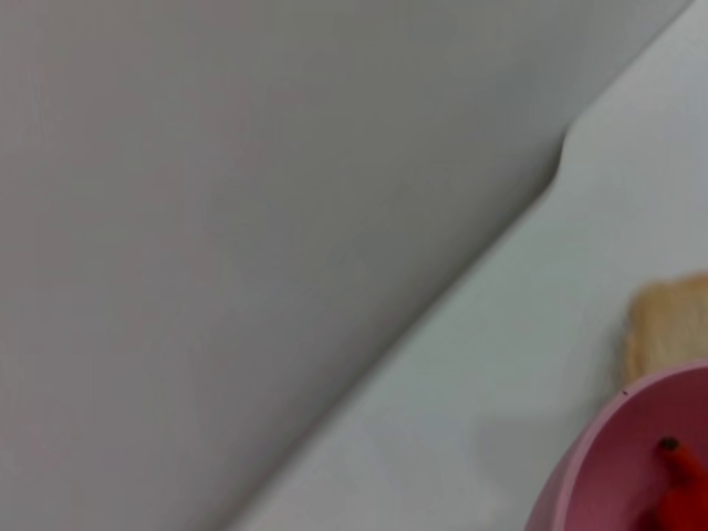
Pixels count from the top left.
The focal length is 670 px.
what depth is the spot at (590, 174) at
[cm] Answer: 45.4
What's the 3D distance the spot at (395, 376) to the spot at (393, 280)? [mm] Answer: 61
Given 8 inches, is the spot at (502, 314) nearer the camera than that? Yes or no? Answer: no
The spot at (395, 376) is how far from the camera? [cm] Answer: 42.6
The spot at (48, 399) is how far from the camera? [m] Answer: 0.307
